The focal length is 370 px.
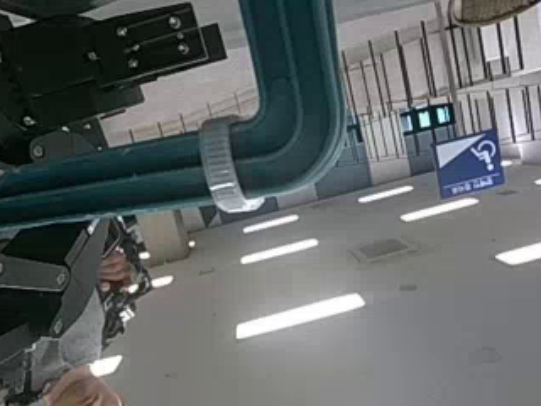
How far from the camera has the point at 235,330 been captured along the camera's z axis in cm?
365.6

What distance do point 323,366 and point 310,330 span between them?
55.2cm

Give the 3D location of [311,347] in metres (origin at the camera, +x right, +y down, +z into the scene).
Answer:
(0.342, 1.204, 3.025)

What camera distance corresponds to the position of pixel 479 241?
13.201ft

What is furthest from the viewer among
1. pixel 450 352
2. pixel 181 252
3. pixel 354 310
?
pixel 181 252

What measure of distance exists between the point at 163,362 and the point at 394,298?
226.2cm

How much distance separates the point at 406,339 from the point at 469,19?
2170mm

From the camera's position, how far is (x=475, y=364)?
2291 millimetres

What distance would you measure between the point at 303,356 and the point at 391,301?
3.256 ft

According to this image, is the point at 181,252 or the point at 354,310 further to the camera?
the point at 181,252

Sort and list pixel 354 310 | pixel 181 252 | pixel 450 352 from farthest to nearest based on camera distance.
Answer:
pixel 181 252, pixel 354 310, pixel 450 352

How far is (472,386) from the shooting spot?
2.12m

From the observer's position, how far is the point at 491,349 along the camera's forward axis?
7.785 feet

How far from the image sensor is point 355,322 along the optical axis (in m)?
3.19

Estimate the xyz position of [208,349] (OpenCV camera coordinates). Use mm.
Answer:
(-586, 1390, 3460)

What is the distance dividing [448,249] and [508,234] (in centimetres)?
65.1

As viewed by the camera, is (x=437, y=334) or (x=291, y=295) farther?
(x=291, y=295)

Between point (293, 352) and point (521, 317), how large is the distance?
68.17 inches

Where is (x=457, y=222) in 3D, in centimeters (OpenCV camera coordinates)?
(245.1, 25.7, 477.4)

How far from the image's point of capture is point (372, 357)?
2.65 metres

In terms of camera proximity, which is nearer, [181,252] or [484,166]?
[484,166]

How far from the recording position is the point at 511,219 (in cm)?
435.7

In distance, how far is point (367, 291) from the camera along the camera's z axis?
3.65 meters
